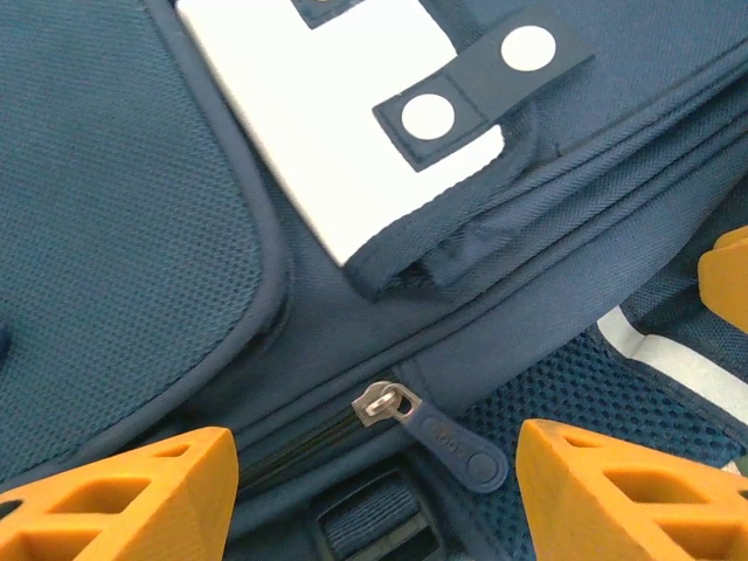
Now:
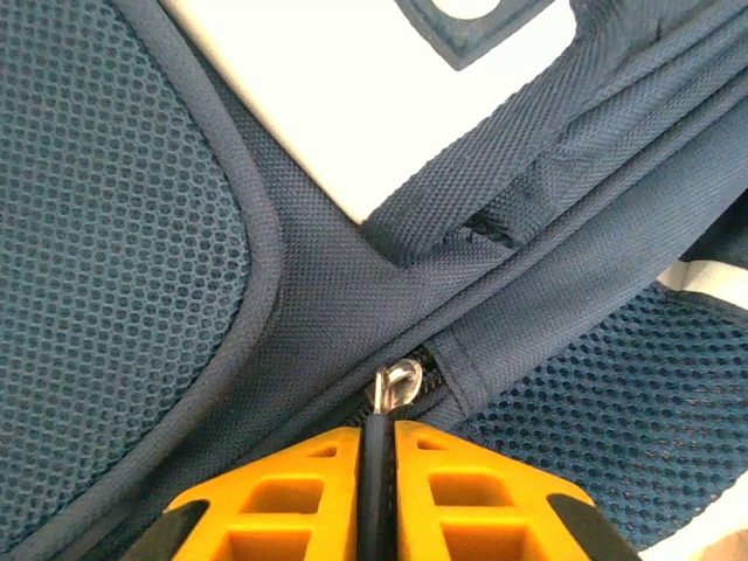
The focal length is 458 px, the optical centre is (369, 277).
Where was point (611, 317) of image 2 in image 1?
[555, 368]
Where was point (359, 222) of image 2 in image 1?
[341, 265]
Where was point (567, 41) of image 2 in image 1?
[494, 155]
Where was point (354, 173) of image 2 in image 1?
[340, 232]
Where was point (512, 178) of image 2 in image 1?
[437, 241]
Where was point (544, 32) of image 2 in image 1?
[477, 149]
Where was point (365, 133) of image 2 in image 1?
[350, 208]
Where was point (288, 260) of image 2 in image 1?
[294, 286]
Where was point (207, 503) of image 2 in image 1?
on the gripper
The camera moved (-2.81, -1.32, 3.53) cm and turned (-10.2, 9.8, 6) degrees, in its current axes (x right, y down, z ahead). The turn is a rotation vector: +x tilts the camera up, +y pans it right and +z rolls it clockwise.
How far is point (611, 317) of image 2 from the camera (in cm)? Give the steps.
In image 1: (555, 368)
Lens distortion: small
Corrected for the turn = (555, 368) rotated by (10.2, -9.8, -6) degrees = (470, 268)
Disparity in x = 470 - 611 = -141 px
Pixels from centre = 470 - 369 = 101 px
Depth = (focal length * move right - pixels from centre * move ahead) / disparity = (458 * (-2.81) - 101 * 3.53) / (-141) = (-1286.98 - 356.53) / (-141) = -1643.51 / (-141) = 11.7 cm
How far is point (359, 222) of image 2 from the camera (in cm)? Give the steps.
In image 1: (341, 265)
Lens distortion: small
Corrected for the turn = (341, 265) rotated by (10.2, -9.8, -6) degrees = (254, 188)
Disparity in x = 254 - 359 = -105 px
Pixels from centre = 254 - 369 = -115 px
Depth = (focal length * move right - pixels from centre * move ahead) / disparity = (458 * (-2.81) - (-115) * 3.53) / (-105) = (-1286.98 - (-405.95)) / (-105) = -881.03 / (-105) = 8.4 cm
